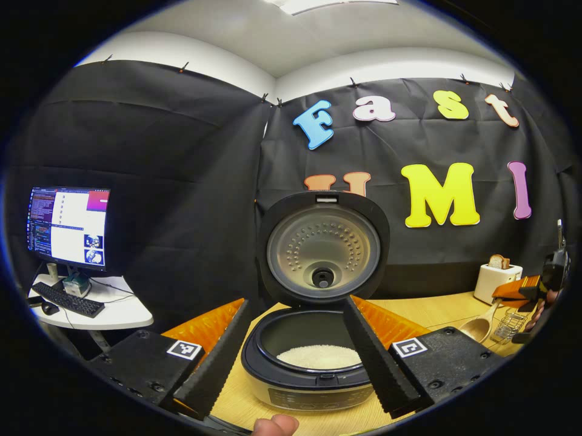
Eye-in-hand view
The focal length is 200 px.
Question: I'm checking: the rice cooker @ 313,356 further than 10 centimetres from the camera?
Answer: Yes.

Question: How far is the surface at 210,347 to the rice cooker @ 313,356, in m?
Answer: 0.27 metres.

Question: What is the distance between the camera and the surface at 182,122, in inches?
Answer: 27 inches.

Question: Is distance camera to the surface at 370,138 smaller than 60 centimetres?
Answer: No.

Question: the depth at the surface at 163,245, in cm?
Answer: 68 centimetres.

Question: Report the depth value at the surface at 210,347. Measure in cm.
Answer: 7 centimetres.

